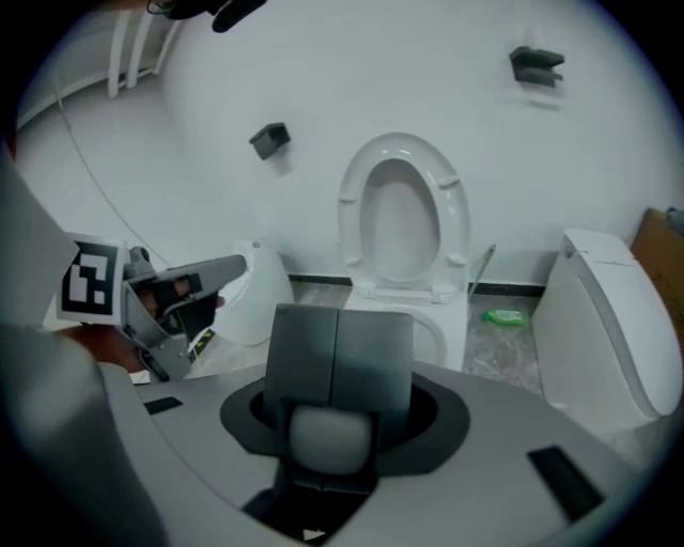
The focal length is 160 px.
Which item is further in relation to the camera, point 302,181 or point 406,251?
point 302,181

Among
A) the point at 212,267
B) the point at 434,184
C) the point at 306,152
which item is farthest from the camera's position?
the point at 306,152

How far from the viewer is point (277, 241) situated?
3.993 feet

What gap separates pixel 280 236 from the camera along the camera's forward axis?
116.2 centimetres

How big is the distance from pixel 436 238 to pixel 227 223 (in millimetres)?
1687

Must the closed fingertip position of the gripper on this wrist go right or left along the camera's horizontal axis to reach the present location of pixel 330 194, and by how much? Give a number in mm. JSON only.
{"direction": "left", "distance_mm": 61}

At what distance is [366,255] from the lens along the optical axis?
0.461 meters

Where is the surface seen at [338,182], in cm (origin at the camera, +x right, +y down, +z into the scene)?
(-2.8, -45.1, 72.6)

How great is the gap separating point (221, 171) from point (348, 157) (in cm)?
103.8

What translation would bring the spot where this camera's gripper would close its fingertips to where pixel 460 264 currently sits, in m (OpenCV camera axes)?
(0.291, -0.077, 0.239)

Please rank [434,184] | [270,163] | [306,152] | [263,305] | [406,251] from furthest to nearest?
[263,305] → [270,163] → [306,152] → [406,251] → [434,184]

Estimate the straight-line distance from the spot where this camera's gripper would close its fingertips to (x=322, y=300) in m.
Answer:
1.112

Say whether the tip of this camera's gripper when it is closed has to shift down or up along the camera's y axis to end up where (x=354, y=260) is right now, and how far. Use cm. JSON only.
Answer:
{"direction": "up", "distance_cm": 9.6}

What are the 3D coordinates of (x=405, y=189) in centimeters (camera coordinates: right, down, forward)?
(15.9, -21.9, 37.5)

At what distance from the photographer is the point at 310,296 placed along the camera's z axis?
4.198 ft

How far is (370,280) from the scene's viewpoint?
508 mm

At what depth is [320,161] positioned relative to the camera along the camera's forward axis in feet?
2.249

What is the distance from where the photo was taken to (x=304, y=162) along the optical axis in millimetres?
716

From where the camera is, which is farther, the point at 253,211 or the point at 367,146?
the point at 253,211

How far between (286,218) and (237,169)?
51.1cm

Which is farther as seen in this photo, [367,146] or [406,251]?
[406,251]

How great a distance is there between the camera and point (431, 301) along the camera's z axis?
16.76 inches

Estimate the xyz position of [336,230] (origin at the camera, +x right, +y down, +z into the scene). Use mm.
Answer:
(-46, -259, 927)

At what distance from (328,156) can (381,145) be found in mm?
452

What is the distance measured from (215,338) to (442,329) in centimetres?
177.1

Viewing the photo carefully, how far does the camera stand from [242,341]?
3.125 feet

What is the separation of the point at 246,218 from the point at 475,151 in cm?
148.5
